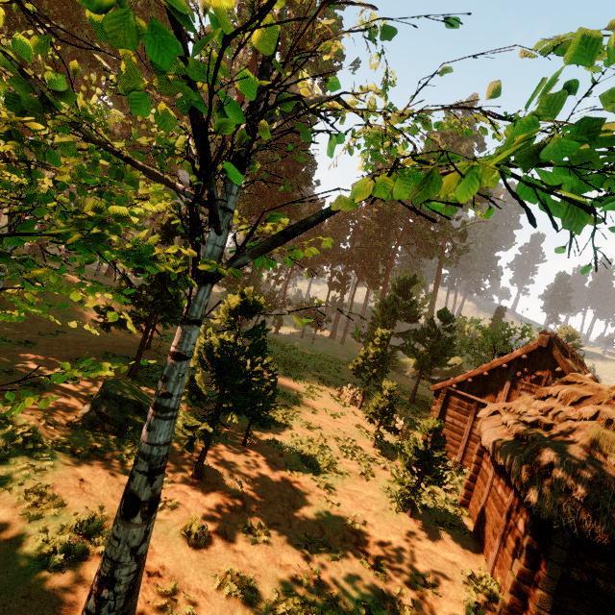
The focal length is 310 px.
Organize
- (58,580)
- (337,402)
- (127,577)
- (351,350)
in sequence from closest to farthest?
(127,577)
(58,580)
(337,402)
(351,350)

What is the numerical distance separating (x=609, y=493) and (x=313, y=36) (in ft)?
128

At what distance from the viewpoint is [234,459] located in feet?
37.6

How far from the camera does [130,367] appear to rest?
1680 centimetres

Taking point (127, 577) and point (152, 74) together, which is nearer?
point (127, 577)

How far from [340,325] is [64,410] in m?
67.0

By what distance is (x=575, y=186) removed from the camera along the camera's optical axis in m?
3.89

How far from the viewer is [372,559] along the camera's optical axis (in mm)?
8789

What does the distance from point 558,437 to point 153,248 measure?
1085cm

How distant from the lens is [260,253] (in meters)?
4.61

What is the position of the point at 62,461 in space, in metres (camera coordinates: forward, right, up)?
(8.13, -6.47, -4.08)

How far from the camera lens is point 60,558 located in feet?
18.4

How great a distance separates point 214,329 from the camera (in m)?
30.5

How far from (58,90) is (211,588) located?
8.96 metres

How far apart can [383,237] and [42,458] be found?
50.8 metres

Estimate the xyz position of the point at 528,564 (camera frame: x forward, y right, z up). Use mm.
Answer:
(7363, 5281, -6155)

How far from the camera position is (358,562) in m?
8.55

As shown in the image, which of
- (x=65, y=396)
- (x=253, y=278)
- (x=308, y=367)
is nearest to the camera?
(x=65, y=396)

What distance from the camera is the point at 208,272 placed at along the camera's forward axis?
4.63 meters

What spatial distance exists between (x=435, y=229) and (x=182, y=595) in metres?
78.1

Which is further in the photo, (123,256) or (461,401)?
(461,401)

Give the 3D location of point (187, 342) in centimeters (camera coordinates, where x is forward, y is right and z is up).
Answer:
(461, -179, -53)

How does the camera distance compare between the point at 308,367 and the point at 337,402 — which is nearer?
the point at 337,402
